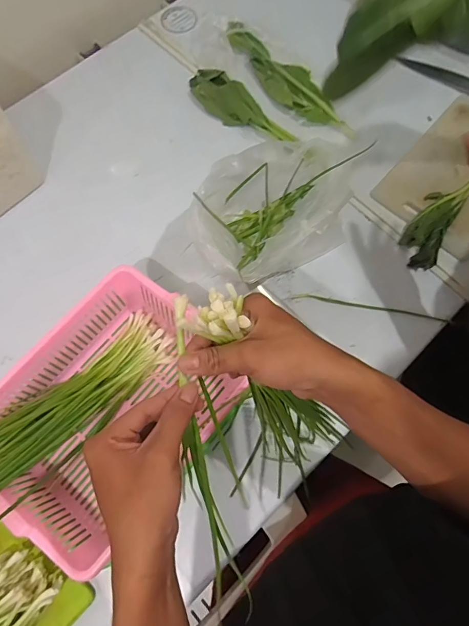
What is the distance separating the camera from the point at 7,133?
23.54 inches

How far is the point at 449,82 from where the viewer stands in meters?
0.814

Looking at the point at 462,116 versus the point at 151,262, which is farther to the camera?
the point at 462,116

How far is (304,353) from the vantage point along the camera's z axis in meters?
0.307

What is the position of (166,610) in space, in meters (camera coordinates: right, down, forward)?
(-0.049, 0.214, 0.286)

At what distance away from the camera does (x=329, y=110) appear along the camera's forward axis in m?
0.744

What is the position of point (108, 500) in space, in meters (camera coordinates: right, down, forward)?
(-0.090, 0.134, 0.285)

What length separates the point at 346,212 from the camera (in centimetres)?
68.6

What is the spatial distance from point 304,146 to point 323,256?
19.4cm

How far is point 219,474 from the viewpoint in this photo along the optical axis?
0.547 metres

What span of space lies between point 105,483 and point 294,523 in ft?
1.162

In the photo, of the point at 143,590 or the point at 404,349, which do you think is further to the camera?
the point at 404,349

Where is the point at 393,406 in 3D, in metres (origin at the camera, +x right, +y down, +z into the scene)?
(0.129, 0.076, 0.323)

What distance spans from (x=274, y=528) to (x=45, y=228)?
0.603 meters

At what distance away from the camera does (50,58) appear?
0.824m

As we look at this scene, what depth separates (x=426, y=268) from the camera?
0.652 m

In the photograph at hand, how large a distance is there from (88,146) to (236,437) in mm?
575

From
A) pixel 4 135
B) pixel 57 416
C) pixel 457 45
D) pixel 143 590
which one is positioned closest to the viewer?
pixel 143 590

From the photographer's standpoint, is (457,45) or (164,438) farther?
(457,45)

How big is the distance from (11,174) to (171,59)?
1.306 ft

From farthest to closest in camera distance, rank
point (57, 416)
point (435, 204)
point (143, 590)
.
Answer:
point (435, 204)
point (57, 416)
point (143, 590)

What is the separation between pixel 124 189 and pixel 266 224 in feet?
0.874

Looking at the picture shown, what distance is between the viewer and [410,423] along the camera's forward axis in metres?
0.328
